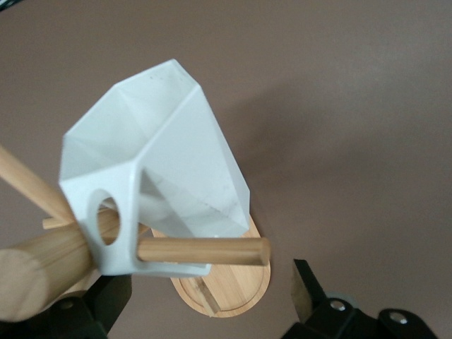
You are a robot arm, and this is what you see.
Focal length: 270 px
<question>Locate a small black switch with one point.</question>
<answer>I don't see the small black switch anywhere in the frame.</answer>
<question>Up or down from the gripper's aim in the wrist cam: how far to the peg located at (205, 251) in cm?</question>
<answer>up: 3.8 cm</answer>
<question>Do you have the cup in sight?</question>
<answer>yes</answer>
